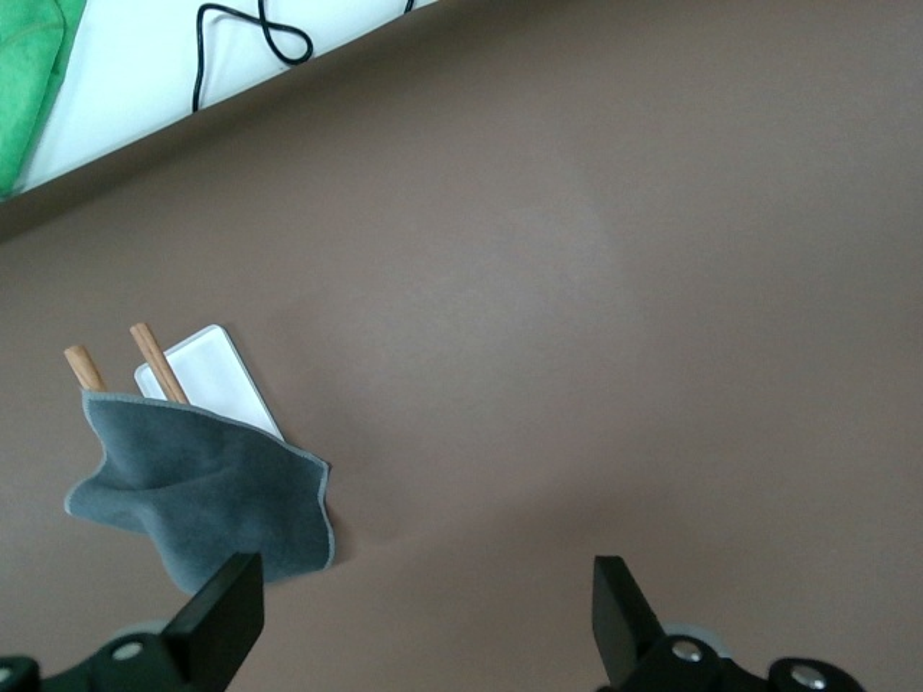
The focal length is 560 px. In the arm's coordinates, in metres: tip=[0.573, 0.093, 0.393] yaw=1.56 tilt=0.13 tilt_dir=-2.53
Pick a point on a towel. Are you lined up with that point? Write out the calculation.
Towel: pixel (202, 498)
Going straight down, the gripper lands at: (487, 422)
Offset right in the picture ~ -0.221 m
Offset up in the picture ~ -0.044 m
Picture right, in the arm's axes = (cos(yaw), sin(yaw)) = (cos(1.56), sin(1.56)) = (0.011, 1.000)
Picture up, in the arm's axes = (-sin(yaw), cos(yaw)) = (-1.000, 0.011)
Move = offset right * picture right + offset up * picture up = -0.221 * (0.011, 1.000) + (-0.044) * (-1.000, 0.011) = (0.042, -0.221) m
Goal = tip + move = (0.573, 0.093) + (0.042, -0.221) = (0.615, -0.128) m
Length of the move = sqrt(0.042**2 + (-0.221)**2) = 0.225 m
Lined up (within 0.02 m)? 0.225 >= 0.02, so no
